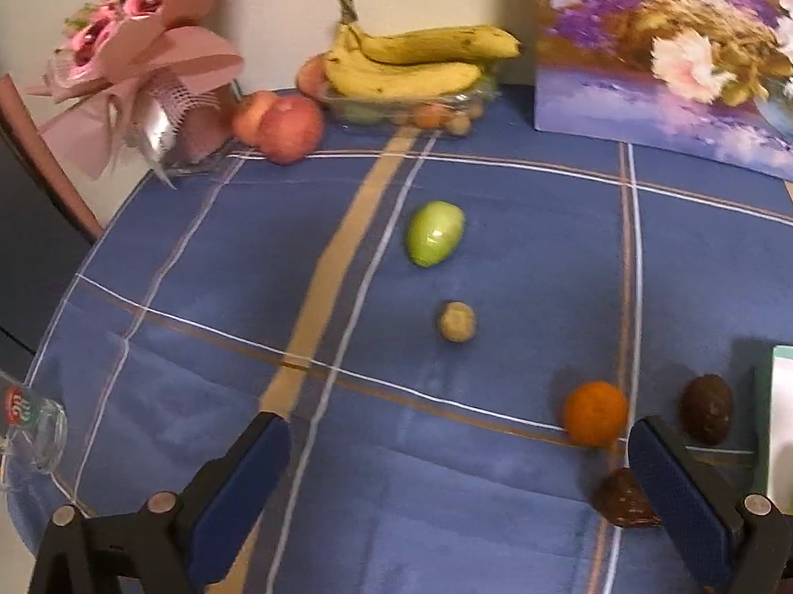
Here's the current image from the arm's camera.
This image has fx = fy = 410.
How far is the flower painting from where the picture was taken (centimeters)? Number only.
22.4
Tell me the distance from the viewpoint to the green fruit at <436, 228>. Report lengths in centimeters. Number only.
28.8
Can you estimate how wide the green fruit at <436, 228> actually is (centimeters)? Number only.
3.8
